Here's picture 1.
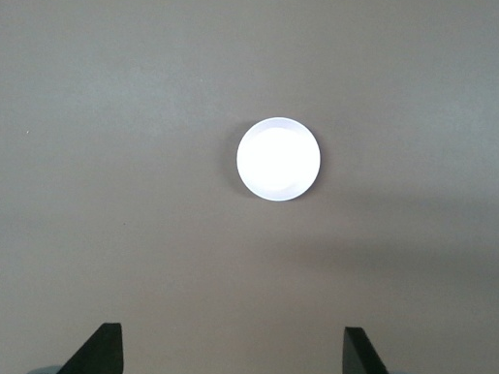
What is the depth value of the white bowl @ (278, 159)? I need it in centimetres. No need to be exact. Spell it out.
Fifty-eight centimetres.
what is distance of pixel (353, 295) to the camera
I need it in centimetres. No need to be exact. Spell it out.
Sixty centimetres.
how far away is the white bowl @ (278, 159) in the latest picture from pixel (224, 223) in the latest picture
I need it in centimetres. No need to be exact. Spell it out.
Thirteen centimetres.
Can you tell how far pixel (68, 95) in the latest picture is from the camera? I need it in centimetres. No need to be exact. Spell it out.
Fifty-nine centimetres.
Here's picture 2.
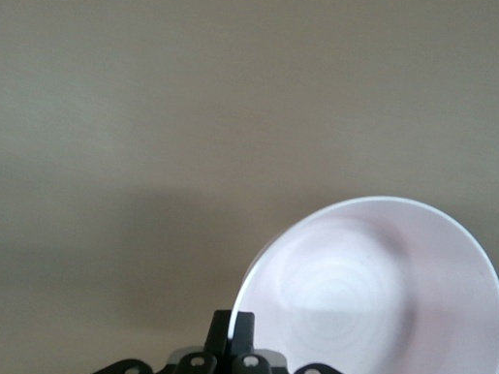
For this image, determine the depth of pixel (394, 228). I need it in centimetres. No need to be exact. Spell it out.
Seventeen centimetres.
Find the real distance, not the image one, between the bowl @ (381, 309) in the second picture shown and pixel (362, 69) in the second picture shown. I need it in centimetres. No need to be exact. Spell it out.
Twenty-three centimetres.
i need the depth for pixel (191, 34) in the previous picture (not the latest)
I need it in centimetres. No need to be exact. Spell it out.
Fifty-seven centimetres.
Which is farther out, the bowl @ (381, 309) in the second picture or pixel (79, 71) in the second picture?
Pixel (79, 71) in the second picture.
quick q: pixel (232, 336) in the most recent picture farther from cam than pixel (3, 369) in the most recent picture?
No.
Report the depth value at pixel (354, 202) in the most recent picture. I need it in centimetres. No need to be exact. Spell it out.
Sixteen centimetres.
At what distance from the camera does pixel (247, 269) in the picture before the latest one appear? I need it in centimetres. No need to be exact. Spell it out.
Sixty-one centimetres.
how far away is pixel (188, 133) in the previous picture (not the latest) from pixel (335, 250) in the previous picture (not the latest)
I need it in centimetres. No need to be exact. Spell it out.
Thirty centimetres.
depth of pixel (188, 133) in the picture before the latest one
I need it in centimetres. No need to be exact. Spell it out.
Fifty-nine centimetres.
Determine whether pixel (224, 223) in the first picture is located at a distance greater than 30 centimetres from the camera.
Yes.
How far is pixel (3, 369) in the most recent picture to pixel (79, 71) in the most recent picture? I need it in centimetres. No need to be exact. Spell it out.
Twenty-six centimetres.
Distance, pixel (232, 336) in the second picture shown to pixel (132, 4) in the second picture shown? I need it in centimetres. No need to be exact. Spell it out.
Twenty-eight centimetres.
